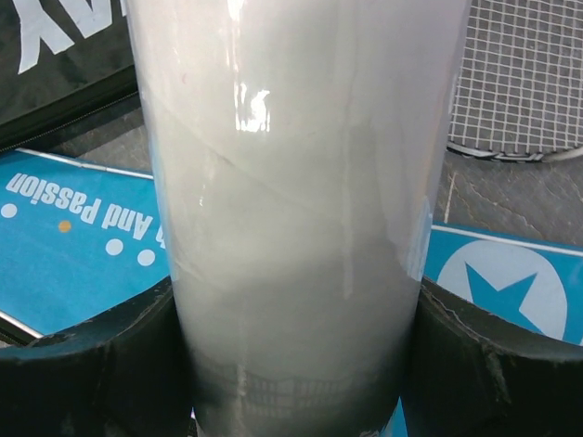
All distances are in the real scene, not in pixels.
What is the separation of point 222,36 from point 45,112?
284mm

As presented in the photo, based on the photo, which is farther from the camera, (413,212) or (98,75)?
(98,75)

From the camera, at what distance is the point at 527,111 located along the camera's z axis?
31.3 cm

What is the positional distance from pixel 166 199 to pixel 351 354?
5.0 cm

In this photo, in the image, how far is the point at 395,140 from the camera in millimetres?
68

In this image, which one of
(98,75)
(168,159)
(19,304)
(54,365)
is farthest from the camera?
(98,75)

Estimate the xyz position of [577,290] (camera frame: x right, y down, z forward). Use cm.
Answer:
(20.2, 5.1, 27.5)

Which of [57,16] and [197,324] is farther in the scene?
[57,16]

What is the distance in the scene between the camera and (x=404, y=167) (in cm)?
7.1

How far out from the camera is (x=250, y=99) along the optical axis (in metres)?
0.06

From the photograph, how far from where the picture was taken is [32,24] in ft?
0.96

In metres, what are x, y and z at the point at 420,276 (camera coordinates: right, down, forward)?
(0.030, 0.014, 0.094)

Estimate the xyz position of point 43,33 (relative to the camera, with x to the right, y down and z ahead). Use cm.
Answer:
(-18.0, -13.4, 29.3)

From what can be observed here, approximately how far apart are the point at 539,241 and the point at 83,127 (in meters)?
0.36

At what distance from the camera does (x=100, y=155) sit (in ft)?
1.06

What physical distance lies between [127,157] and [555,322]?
0.34 meters

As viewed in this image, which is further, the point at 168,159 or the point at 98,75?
the point at 98,75

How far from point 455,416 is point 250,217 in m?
0.06

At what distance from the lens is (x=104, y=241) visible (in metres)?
0.29

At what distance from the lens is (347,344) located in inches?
3.28

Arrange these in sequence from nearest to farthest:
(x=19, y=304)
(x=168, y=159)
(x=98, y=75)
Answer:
(x=168, y=159)
(x=19, y=304)
(x=98, y=75)

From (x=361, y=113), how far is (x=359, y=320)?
0.138 ft

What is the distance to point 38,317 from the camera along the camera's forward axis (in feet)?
0.88
